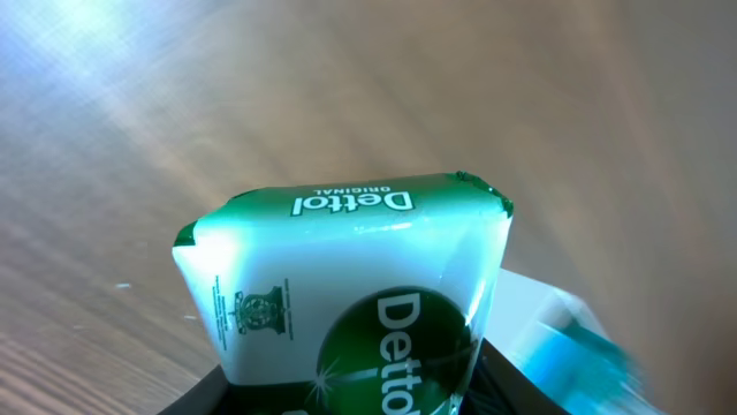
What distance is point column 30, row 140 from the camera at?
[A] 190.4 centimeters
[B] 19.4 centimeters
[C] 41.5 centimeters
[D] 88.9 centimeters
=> B
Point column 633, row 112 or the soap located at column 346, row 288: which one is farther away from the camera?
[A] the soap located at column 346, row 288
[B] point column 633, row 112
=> B
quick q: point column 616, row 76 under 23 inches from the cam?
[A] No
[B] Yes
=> B
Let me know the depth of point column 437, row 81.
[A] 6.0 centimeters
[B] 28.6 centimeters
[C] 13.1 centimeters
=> B
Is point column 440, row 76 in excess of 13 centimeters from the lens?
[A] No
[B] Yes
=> B
